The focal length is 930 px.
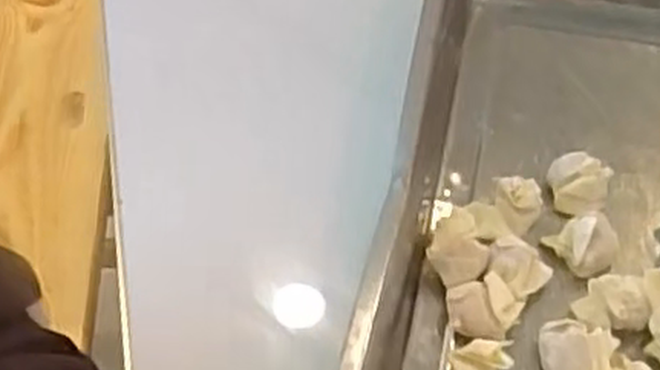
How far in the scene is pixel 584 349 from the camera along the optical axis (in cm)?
41.2

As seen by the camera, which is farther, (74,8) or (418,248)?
(74,8)

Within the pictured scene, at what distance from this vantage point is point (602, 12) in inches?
21.27

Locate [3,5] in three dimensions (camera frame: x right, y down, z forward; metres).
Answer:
(-0.325, -0.179, 0.925)

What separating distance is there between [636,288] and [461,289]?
81 mm

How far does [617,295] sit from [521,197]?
0.064 m

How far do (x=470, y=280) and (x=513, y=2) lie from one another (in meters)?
0.191

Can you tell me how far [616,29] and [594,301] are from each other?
18.6 cm

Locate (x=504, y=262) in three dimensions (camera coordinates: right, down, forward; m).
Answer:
(0.082, 0.036, 0.439)

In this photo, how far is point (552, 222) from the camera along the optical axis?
0.478m

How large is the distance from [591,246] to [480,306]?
0.205 ft

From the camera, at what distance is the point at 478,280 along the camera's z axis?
43.7 cm

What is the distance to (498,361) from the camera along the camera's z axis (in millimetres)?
407

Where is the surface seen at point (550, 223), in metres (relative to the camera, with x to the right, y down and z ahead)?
(0.114, 0.020, 0.478)

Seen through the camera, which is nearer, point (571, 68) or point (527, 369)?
point (527, 369)

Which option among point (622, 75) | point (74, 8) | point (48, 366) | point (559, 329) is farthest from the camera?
point (74, 8)

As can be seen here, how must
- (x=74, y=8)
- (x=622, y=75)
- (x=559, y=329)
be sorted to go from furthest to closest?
(x=74, y=8), (x=622, y=75), (x=559, y=329)

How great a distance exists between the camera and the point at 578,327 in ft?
1.366

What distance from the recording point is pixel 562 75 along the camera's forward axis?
0.543 meters

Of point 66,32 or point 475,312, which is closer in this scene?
point 475,312

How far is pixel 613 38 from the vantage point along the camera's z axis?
54.0 centimetres

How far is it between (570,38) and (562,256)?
0.154 meters

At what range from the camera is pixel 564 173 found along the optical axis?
1.558 ft
